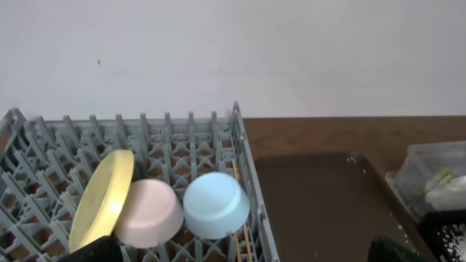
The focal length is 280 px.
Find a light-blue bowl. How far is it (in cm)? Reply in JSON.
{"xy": [216, 201], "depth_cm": 44.9}
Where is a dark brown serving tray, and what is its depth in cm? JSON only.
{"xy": [333, 205], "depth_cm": 58.8}
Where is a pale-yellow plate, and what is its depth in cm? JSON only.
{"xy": [105, 195], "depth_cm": 37.3}
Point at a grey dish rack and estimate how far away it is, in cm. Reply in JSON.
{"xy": [38, 156], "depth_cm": 58.9}
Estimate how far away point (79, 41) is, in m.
0.588
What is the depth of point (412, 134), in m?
0.786
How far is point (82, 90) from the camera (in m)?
0.663
